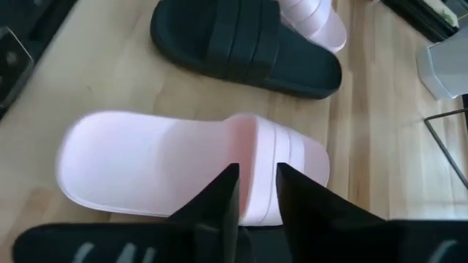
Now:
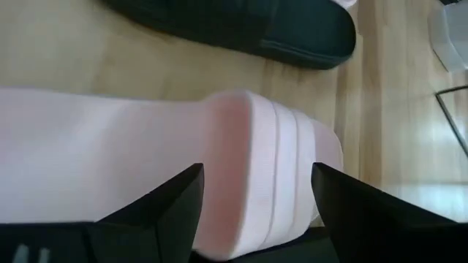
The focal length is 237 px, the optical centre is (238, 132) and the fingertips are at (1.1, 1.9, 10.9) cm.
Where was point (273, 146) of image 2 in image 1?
[272, 154]
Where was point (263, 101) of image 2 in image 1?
[265, 122]
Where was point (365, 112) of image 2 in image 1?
[355, 133]
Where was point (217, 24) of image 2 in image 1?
[235, 68]
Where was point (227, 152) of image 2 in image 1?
[240, 156]
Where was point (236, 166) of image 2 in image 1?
[246, 165]
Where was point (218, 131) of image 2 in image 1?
[235, 141]
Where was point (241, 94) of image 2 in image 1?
[250, 116]
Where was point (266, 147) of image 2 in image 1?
[266, 155]
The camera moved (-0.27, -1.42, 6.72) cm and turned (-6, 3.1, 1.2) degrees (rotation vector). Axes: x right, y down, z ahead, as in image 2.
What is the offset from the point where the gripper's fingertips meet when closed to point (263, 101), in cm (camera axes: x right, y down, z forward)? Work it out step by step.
Same point in image 1: (265, 122)
Lens distortion: small
Corrected for the turn = (265, 122) rotated by (6, -3.1, -1.2) degrees = (252, 97)
Disparity in x = 252 - 263 = -11 px
Pixels from centre = 252 - 238 = 14 px
Depth = (focal length × move right - pixels from centre × move ahead) / disparity = (237 × (-0.27) - 14 × 6.72) / (-11) = (-63.99 - 94.08) / (-11) = -158.07 / (-11) = 14.4 cm
Right of the camera = (x - centre x) × depth / focal length = (263 - 238) × 14.4 / 237 = 1.5 cm
Down from the camera = (y - centre y) × depth / focal length = (101 - 132) × 14.4 / 237 = -1.9 cm
Offset = (right, down, depth) - fingertips = (1.5, -1.9, 14.4) - (1.1, 1.9, 10.9) = (0.4, -3.8, 3.5) cm
If I closed now, would that point be between the fingertips? no
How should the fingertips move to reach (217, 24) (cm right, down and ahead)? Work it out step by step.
Same point in image 1: (235, 68)
Lens distortion: small
Corrected for the turn = (235, 68) rotated by (6, -3.1, -1.2) degrees = (220, 41)
Disparity in y = 41 - 24 = 17 px
Pixels from centre = 41 - 132 = -91 px
Depth = (focal length × move down - pixels from centre × move ahead) / disparity = (237 × (-1.42) - (-91) × 6.72) / 17 = (-336.54 - (-611.52)) / 17 = 274.98 / 17 = 16.2 cm
Right of the camera = (x - centre x) × depth / focal length = (217 - 238) × 16.2 / 237 = -1.4 cm
Down from the camera = (y - centre y) × depth / focal length = (24 - 132) × 16.2 / 237 = -7.4 cm
Offset = (right, down, depth) - fingertips = (-1.4, -7.4, 16.2) - (1.1, 1.9, 10.9) = (-2.5, -9.3, 5.3) cm
If I closed now, would that point be between the fingertips? no
